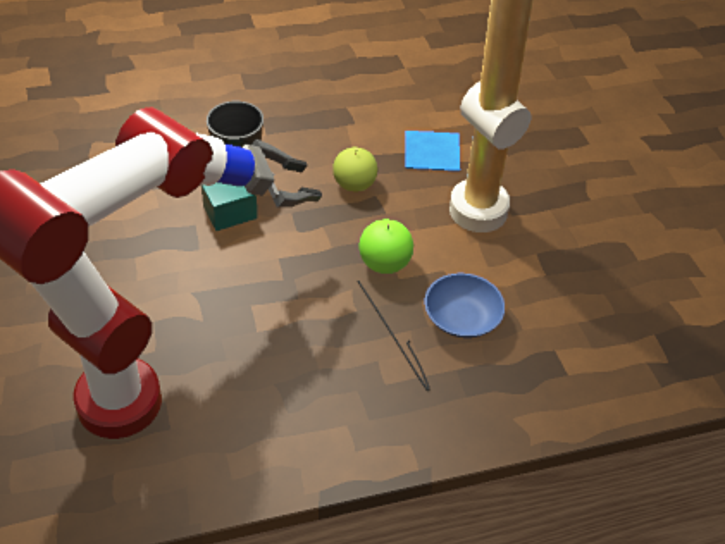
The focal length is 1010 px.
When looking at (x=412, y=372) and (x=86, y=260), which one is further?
(x=412, y=372)

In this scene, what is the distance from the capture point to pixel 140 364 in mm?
1287

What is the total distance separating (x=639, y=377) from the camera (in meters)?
1.34

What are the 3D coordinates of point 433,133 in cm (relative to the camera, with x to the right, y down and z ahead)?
(11.5, -22.5, 164.0)

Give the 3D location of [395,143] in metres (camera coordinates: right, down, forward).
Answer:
(0.053, -0.207, 1.625)

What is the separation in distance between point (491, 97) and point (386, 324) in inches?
13.23

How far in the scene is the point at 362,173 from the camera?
1.51 m

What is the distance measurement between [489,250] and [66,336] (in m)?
0.63

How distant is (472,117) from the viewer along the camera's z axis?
4.504 feet

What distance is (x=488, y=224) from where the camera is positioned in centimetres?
148.8

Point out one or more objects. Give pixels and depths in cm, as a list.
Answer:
- block (228, 205): 145.7 cm
- tile (433, 150): 161.3 cm
- bowl (464, 305): 140.8 cm

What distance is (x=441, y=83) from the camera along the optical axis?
1.73 m

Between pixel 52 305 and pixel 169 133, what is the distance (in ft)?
0.83

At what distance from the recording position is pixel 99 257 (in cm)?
144.5

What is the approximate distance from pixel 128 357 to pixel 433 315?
424 mm

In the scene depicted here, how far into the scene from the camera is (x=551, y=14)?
6.154 ft
